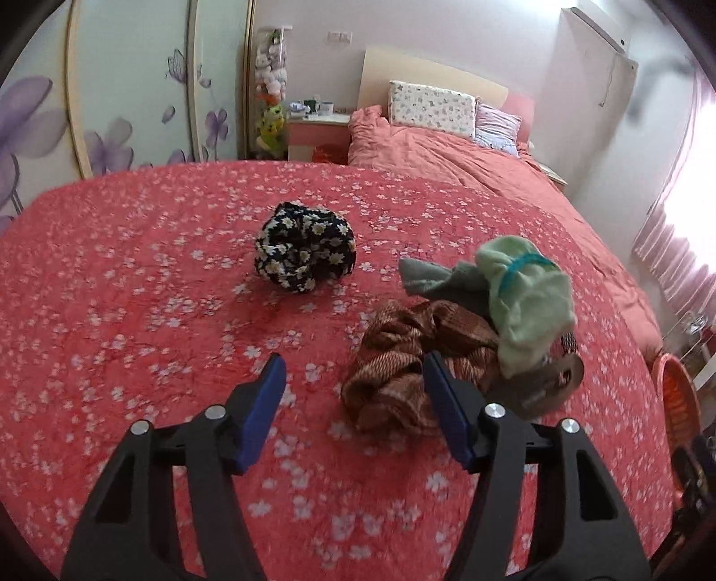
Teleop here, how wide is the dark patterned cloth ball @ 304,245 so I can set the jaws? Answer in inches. roughly 2.8 inches
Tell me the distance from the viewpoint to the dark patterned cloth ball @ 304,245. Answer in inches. Around 7.4 inches.
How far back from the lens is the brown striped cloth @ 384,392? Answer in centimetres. About 12.7 centimetres.
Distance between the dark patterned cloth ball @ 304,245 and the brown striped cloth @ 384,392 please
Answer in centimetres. That's roughly 11.3 centimetres.
